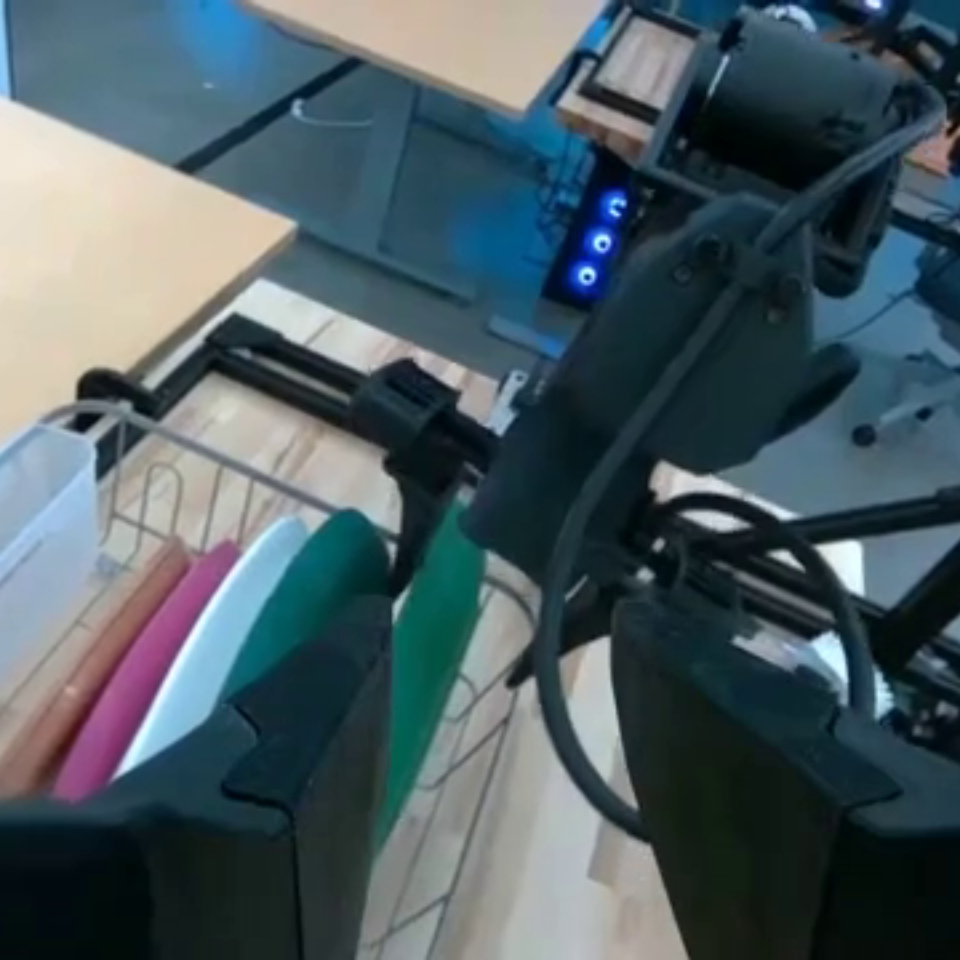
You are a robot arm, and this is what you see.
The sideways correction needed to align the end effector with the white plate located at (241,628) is ten centimetres left.
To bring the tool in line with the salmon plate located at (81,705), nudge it left.
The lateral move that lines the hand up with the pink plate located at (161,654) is fifteen centimetres left.
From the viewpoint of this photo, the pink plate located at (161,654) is forty-six centimetres away.
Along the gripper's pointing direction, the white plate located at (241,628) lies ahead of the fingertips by twenty-eight centimetres.
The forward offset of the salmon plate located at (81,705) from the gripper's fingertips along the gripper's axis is thirty-one centimetres.
